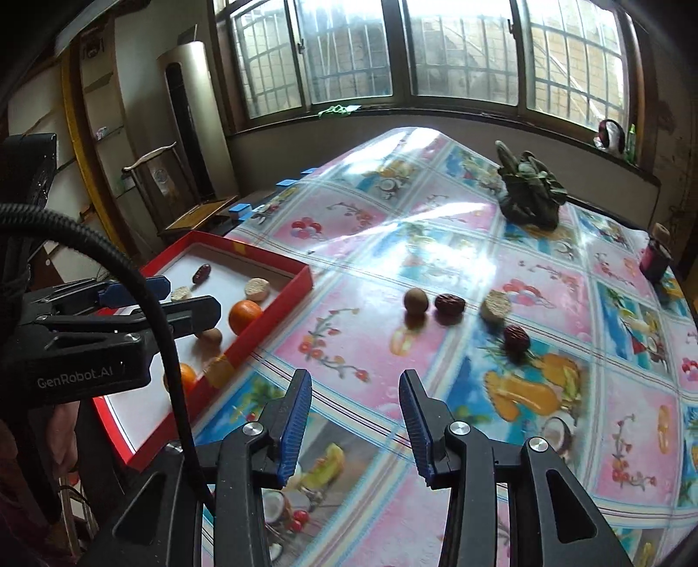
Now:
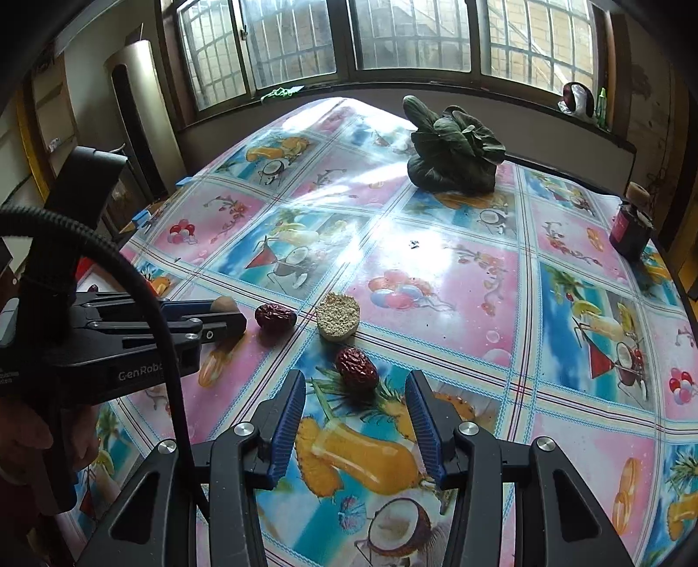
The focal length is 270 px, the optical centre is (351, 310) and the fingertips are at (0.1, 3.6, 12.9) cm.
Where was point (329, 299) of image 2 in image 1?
[491, 293]
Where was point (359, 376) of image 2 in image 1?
[525, 342]
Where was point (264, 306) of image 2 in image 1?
[444, 295]
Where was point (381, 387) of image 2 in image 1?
[528, 351]
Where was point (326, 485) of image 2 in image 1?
[512, 414]
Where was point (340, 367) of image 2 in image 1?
[509, 337]
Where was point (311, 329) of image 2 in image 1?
[475, 314]
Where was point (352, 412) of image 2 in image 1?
[516, 366]
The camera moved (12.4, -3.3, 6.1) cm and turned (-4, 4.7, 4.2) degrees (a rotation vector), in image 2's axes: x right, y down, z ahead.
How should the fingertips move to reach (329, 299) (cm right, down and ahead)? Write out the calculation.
Same point in image 1: (491, 293)
Lens distortion: too large to triangulate
Estimated depth ≈ 17.4 cm
Right of the camera = (x - centre x) * depth / focal length = (329 - 351) * 17.4 / 270 = -1.4 cm
Down from the camera = (y - centre y) * depth / focal length = (299 - 310) * 17.4 / 270 = -0.7 cm
From the fingertips = (right, down, depth) - fingertips = (-1.4, -0.7, 17.4) - (0.1, 3.6, 12.9) = (-1.5, -4.3, 4.5) cm
Between the fingers? no
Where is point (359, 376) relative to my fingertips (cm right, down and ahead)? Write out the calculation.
Same point in image 1: (525, 342)
Lens distortion: too large to triangulate
Estimated depth ≈ 14.2 cm
Right of the camera = (x - centre x) * depth / focal length = (359 - 351) * 14.2 / 270 = 0.4 cm
Down from the camera = (y - centre y) * depth / focal length = (376 - 310) * 14.2 / 270 = 3.5 cm
From the fingertips = (right, down, depth) - fingertips = (0.4, 3.5, 14.2) - (0.1, 3.6, 12.9) = (0.3, -0.1, 1.3) cm
Between the fingers? maybe
